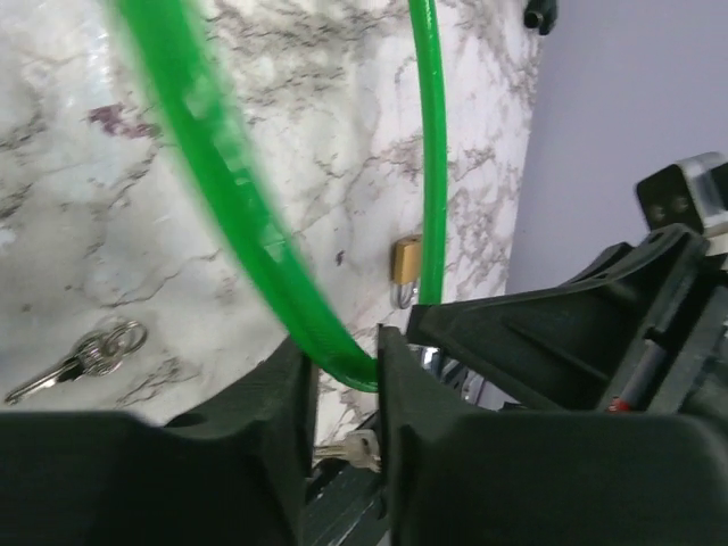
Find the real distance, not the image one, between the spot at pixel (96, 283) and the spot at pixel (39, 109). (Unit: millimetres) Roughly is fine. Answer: 55
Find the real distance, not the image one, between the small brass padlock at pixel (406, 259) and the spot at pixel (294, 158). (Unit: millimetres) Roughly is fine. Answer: 137
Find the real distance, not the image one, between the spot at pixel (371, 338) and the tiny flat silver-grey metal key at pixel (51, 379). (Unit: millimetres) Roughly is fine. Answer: 215
